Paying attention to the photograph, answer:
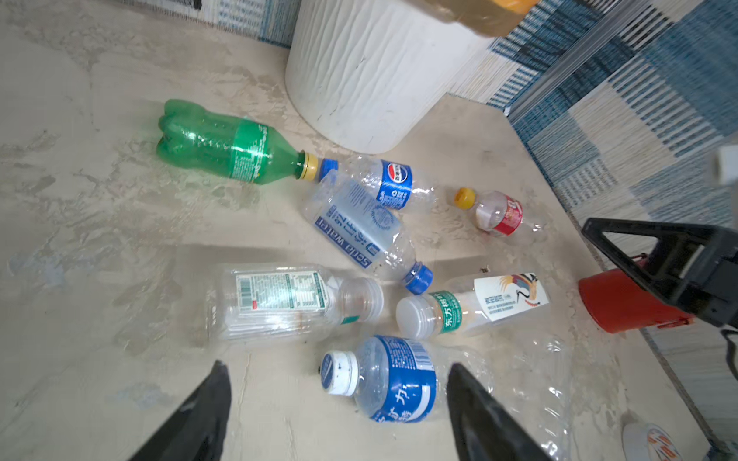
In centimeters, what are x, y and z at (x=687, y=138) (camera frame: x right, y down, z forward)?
(57.9, -16.2, 59.6)

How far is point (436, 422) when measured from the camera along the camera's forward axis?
31.8 cm

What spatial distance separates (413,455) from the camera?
291 millimetres

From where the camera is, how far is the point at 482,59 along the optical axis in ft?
2.181

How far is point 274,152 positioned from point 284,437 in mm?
238

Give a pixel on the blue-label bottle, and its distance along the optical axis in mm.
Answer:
[382, 380], 245 mm

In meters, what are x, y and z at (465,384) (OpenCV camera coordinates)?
(0.027, 0.040, 0.090)

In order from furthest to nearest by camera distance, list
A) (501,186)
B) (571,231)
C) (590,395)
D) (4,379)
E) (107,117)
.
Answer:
(571,231), (501,186), (590,395), (107,117), (4,379)

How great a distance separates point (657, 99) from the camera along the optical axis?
2.044 ft

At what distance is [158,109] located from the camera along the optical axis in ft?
0.989

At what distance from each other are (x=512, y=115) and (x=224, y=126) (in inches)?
31.20

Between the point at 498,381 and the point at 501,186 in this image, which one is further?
the point at 501,186

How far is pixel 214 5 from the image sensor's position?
0.400m

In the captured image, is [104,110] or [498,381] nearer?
[104,110]

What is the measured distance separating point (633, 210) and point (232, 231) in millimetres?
776

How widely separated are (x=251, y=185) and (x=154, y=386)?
195mm

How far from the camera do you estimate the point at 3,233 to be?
0.194 metres

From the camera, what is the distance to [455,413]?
97mm
